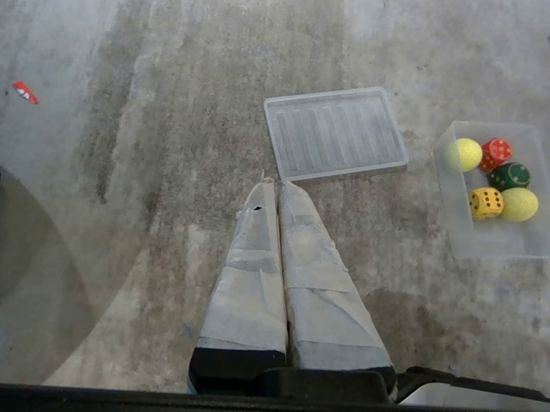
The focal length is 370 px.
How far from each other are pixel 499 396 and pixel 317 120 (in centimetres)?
54.9

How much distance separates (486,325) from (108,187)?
74.0 centimetres

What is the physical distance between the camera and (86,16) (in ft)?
2.524

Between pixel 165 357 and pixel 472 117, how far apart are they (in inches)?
31.49

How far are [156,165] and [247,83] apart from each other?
0.862 ft

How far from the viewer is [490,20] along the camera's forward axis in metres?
0.960

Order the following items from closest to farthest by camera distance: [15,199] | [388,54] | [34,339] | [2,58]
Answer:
[34,339] → [15,199] → [2,58] → [388,54]

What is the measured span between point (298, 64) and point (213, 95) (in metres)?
0.204

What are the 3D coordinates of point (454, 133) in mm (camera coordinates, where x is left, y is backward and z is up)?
(-344, -757, 140)

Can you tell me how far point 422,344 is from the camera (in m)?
0.679

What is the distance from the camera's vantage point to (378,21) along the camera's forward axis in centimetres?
90.0

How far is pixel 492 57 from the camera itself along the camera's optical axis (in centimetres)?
92.3

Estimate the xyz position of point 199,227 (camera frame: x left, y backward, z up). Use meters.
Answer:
(0.141, -0.670, -0.040)

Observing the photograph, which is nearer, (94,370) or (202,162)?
(94,370)

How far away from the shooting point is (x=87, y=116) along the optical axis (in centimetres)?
69.7

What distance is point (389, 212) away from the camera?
748 millimetres

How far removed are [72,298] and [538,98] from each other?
3.498 ft

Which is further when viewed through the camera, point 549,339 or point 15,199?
point 549,339

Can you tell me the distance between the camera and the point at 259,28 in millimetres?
835

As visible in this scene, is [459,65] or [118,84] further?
[459,65]

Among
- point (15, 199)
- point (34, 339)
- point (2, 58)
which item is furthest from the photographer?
point (2, 58)

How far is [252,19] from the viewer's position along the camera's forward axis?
2.757 feet

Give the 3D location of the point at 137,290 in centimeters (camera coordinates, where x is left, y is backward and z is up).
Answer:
(23.8, -61.5, -14.6)
